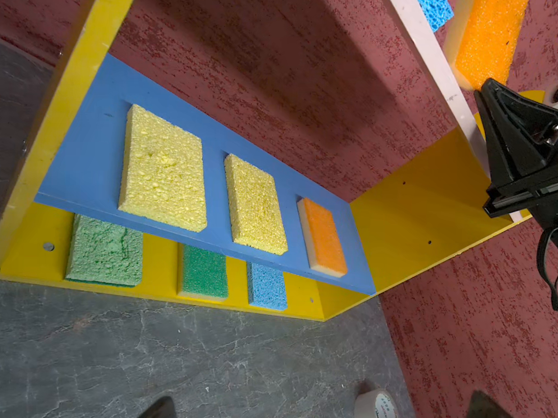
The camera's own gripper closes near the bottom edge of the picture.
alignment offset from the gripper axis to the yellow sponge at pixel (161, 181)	left by 6.0 inches / up by 0.0 inches
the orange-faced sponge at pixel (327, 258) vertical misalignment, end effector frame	down by 5.6 inches
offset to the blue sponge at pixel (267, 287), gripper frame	left by 3.6 inches / down by 8.8 inches / forward by 14.9 inches
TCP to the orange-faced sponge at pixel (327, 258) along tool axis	13.0 inches
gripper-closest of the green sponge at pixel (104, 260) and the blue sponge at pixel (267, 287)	the green sponge
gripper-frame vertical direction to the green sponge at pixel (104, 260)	down
